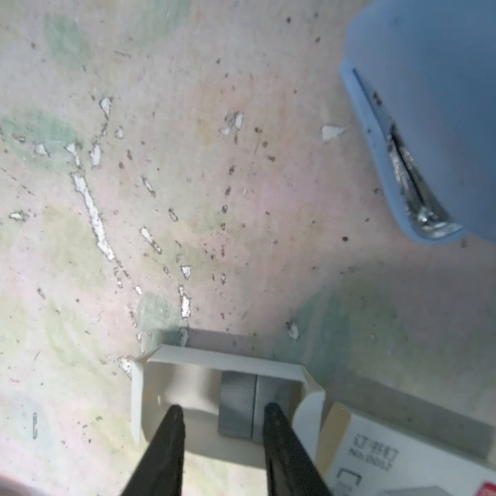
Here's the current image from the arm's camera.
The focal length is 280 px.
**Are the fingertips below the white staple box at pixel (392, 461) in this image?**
No.

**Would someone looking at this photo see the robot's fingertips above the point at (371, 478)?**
Yes.

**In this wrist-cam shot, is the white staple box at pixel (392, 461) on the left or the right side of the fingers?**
Right.

